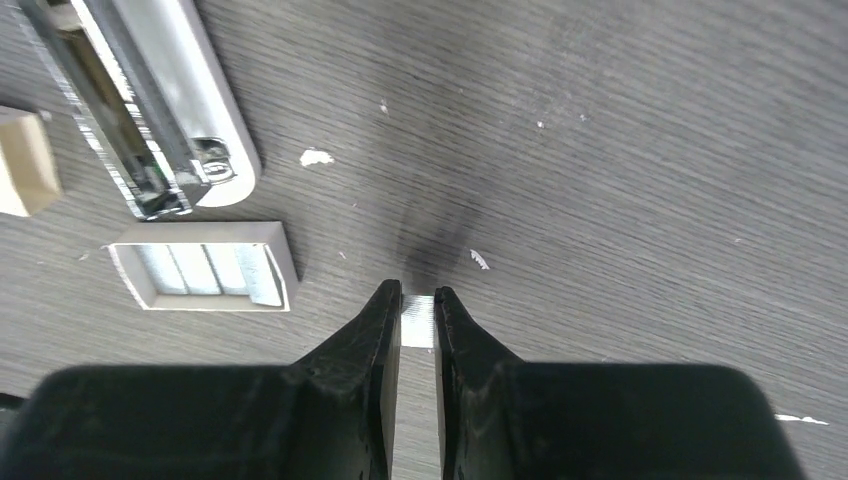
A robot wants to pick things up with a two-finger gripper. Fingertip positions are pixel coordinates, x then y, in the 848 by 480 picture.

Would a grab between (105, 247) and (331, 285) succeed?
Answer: Yes

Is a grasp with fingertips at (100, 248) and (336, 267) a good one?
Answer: Yes

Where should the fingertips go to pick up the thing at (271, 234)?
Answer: [[107, 258], [332, 258]]

